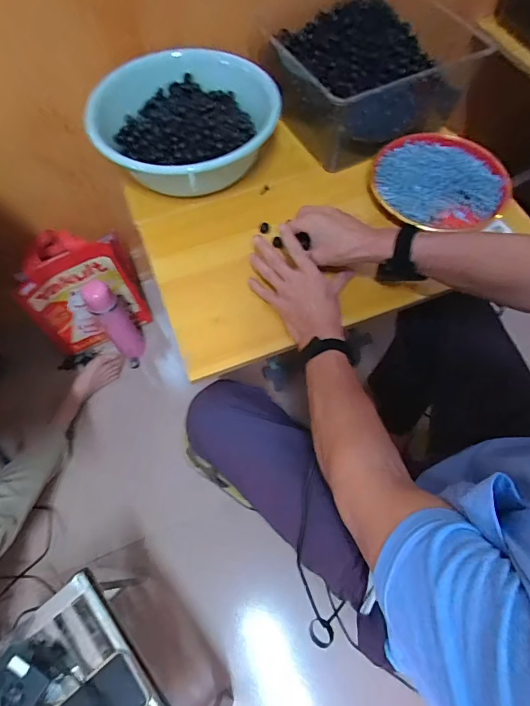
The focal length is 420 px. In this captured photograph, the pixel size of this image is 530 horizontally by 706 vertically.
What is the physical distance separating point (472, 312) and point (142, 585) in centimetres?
82.4

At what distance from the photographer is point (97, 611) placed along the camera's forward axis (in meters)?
0.60

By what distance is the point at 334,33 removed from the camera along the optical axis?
0.64 meters

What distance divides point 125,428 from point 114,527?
226 mm

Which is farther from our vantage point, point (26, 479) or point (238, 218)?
point (26, 479)

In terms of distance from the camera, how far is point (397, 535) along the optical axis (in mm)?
279

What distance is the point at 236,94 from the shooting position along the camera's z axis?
0.69 meters

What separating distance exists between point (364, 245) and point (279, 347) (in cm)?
17.1

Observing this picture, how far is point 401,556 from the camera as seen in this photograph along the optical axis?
0.27 m

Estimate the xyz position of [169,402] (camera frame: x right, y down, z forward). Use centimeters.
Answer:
(-24.7, 12.7, 108.1)

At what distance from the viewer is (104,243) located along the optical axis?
901 millimetres

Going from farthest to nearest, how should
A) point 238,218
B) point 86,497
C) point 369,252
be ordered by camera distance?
point 86,497 → point 238,218 → point 369,252

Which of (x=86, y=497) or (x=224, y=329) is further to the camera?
(x=86, y=497)

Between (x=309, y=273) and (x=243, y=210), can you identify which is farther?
(x=243, y=210)

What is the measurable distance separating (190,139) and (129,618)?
88.9 centimetres

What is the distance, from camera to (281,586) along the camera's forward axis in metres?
0.90

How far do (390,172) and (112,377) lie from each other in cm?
77.0

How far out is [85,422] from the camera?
1.00 metres

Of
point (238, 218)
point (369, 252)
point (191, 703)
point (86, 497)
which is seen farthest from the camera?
point (86, 497)

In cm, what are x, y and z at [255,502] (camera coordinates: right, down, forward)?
(-1.3, 20.8, 58.0)

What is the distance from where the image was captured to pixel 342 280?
1.977 feet

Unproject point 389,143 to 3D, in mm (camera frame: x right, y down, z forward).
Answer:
(192, -325, 646)

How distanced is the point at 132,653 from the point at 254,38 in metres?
1.09
